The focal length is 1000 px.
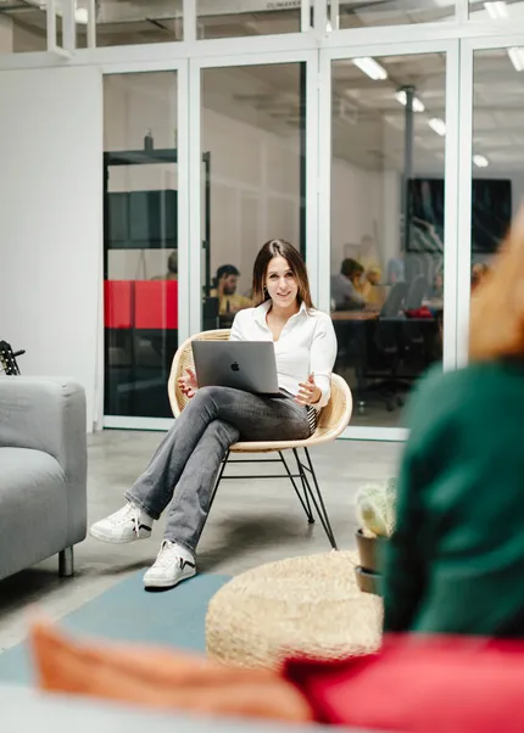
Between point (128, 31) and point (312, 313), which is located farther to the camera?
point (128, 31)

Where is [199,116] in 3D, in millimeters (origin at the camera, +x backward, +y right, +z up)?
(-6973, -437, 1743)

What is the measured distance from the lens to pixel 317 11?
22.0 ft

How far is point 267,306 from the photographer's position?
4.18 m

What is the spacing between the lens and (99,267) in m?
7.13

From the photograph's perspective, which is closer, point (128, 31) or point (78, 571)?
point (78, 571)

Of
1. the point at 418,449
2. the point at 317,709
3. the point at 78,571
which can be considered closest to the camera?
the point at 317,709

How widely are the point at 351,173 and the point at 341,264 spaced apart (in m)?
0.62

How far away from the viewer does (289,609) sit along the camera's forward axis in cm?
206

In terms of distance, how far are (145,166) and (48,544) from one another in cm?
444

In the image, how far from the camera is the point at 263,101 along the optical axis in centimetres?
686

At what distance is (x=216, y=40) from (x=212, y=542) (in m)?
4.24

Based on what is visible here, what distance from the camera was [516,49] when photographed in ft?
21.1

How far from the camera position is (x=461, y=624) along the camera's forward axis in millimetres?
708

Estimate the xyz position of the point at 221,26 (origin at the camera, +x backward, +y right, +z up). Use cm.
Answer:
(-702, -29, 239)

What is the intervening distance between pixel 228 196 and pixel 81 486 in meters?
4.02

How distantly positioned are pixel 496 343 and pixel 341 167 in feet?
20.1

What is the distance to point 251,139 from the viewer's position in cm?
700

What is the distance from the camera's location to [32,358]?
7.33 meters

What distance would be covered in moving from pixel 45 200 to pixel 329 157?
2086 millimetres

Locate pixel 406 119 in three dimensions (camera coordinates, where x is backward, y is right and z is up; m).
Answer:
(-6.65, 0.96, 1.64)

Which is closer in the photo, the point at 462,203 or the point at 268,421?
the point at 268,421

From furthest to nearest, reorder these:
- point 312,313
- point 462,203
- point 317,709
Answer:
point 462,203
point 312,313
point 317,709
